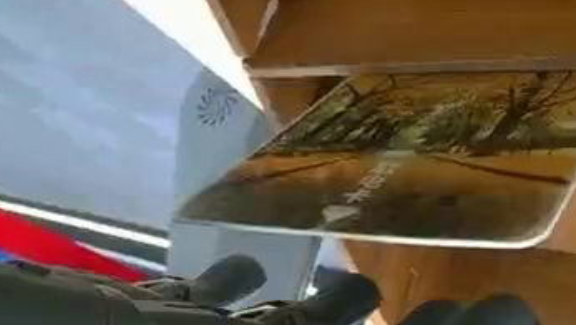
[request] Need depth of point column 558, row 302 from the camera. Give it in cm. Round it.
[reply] 21
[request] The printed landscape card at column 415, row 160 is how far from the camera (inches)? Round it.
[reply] 4
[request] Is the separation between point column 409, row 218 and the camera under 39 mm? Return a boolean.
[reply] False
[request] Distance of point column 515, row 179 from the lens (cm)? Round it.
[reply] 9
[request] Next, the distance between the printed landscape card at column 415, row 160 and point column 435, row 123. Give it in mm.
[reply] 12
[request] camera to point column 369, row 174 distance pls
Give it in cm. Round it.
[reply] 10
